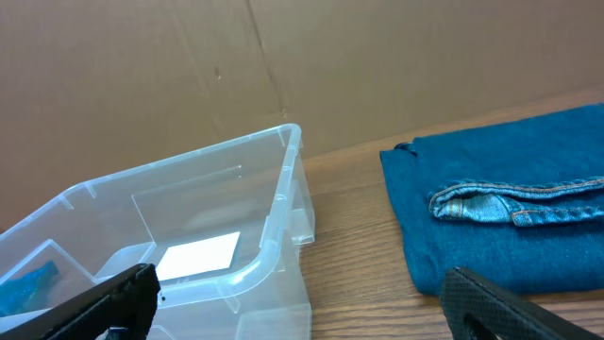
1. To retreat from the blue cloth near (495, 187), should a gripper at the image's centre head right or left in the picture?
left
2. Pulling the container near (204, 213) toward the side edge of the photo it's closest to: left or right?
left
